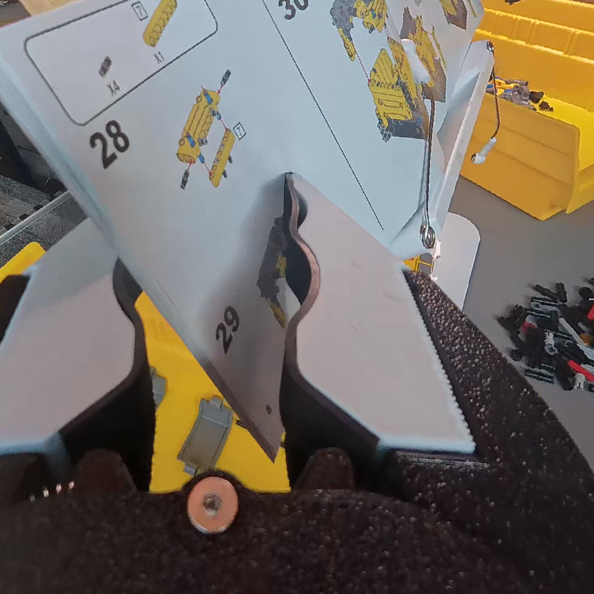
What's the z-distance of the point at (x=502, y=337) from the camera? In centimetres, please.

About 35.9 centimetres

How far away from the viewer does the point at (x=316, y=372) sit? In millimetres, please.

About 78 millimetres

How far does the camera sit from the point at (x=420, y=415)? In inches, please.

About 2.9 inches

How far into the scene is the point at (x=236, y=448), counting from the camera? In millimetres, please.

About 300 millimetres

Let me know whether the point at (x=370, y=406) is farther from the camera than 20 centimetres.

No

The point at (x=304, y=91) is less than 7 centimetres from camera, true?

No

